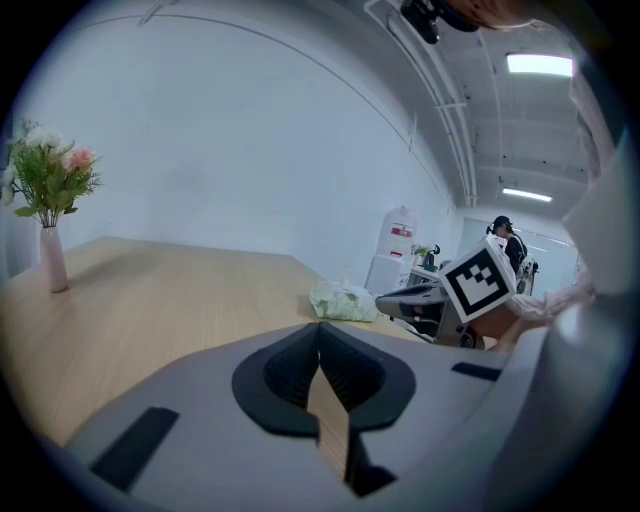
camera range to point 425,232 ... 84.4 inches.
point 418,141 z distance from camera ... 60.3 inches.
sensor-to-point 200,215 distance ... 23.2 inches.
